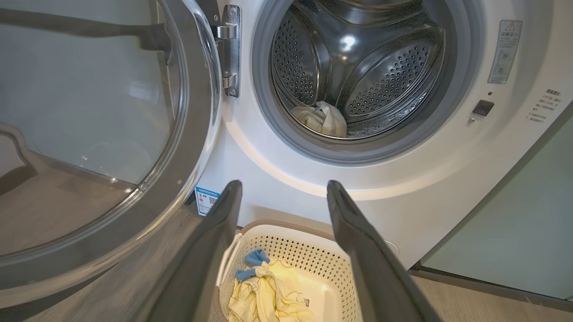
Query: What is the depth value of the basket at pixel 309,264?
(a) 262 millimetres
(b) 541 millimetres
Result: (b) 541 millimetres
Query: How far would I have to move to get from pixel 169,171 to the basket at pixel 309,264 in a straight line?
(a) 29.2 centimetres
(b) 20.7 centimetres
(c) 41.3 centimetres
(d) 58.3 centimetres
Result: (c) 41.3 centimetres
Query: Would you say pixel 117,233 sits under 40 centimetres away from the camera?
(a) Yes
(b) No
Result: (a) Yes
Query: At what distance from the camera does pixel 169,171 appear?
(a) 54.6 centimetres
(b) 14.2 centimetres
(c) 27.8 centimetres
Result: (c) 27.8 centimetres
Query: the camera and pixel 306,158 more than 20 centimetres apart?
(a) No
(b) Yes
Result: (b) Yes
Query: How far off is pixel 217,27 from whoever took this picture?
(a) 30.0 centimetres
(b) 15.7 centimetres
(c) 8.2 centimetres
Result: (a) 30.0 centimetres
